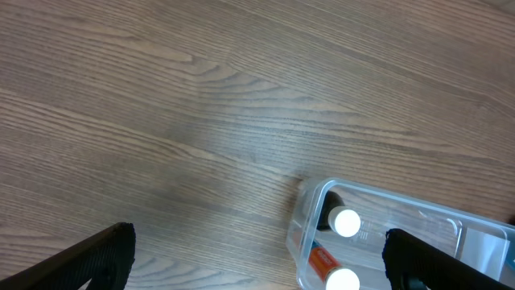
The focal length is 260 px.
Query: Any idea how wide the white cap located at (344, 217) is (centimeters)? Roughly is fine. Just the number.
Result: 4
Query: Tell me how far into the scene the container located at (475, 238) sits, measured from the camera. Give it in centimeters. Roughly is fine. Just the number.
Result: 41
